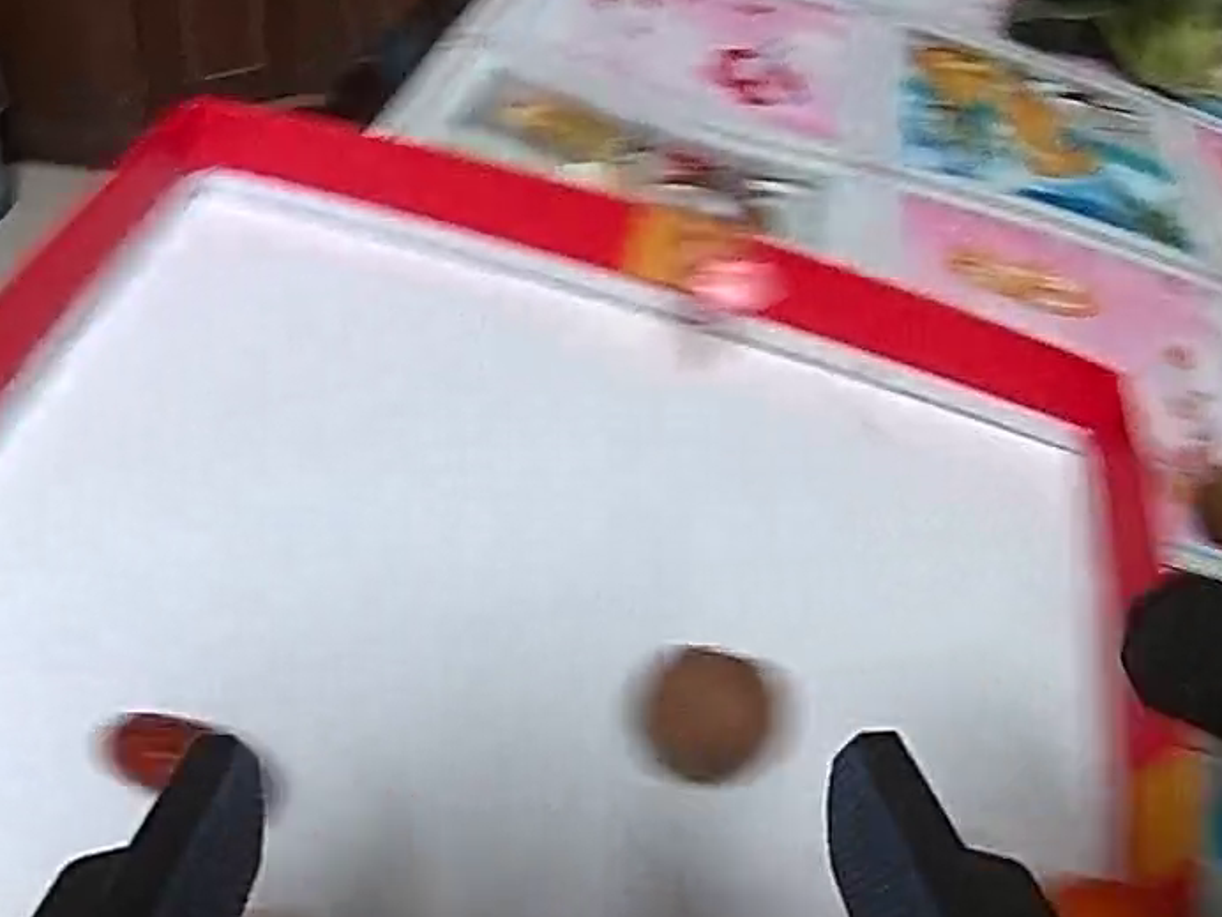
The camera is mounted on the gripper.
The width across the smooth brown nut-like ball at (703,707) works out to 2.3 centimetres.
